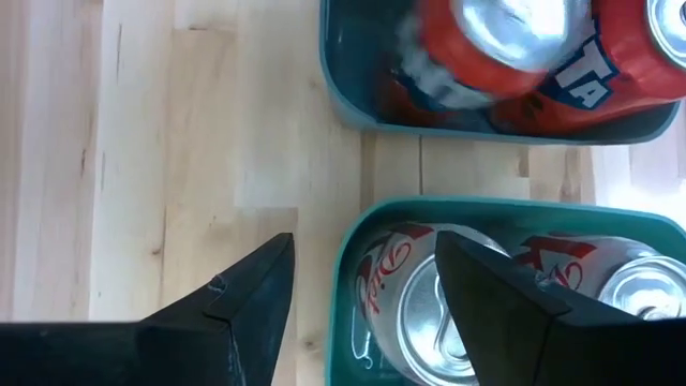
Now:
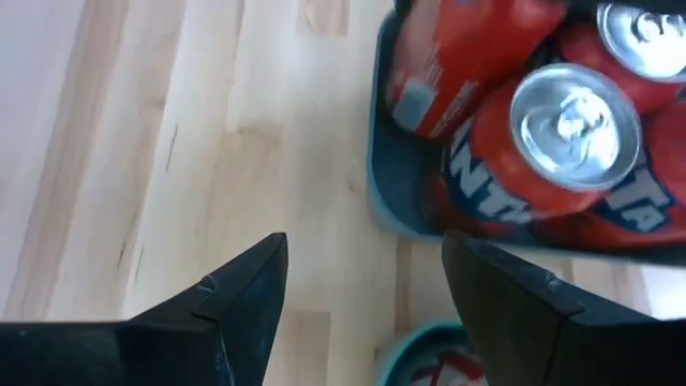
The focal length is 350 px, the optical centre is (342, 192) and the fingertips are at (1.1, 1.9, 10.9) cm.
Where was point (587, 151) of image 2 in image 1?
[531, 25]
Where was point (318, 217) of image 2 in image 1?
[281, 117]
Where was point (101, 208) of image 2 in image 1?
[52, 116]
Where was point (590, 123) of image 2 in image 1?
out of view
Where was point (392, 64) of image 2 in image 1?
out of view
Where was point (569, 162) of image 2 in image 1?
[514, 38]
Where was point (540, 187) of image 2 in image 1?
[487, 69]
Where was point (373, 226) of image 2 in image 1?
[336, 122]
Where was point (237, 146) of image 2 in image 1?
[190, 44]
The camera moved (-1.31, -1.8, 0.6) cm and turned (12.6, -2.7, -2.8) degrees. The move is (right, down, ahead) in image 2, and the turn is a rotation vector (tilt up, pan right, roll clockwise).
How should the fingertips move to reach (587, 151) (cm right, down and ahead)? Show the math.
Same point in image 1: (531, 25)
Lens distortion: small
Without the rotation = (531, 25) rotated by (-12.6, 2.7, 2.8) degrees = (544, 118)
Parallax in x = 544 - 587 = -43 px
Pixels from centre = 544 - 342 = 202 px
Depth = (focal length * move right - pixels from centre * move ahead) / parallax = (350 * (-1.31) - 202 * 0.6) / (-43) = (-458.5 - 121.2) / (-43) = -579.7 / (-43) = 13.5 cm
Right of the camera: about 9.6 cm
Down from the camera: about -1.6 cm
Offset = (right, down, depth) - fingertips = (9.6, -1.6, 13.5) - (1.1, 1.9, 10.9) = (8.5, -3.5, 2.6) cm
Between the fingers? no
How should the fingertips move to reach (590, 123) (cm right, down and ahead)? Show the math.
Same point in image 1: out of view, so can't triangulate
Estimated depth: about 13.8 cm
Right of the camera = (x - centre x) * depth / focal length = (590 - 342) * 13.8 / 350 = 9.8 cm
Down from the camera = (y - centre y) * depth / focal length = (123 - 192) * 13.8 / 350 = -2.7 cm
Offset = (right, down, depth) - fingertips = (9.8, -2.7, 13.8) - (1.1, 1.9, 10.9) = (8.7, -4.6, 2.9) cm
Between the fingers? no
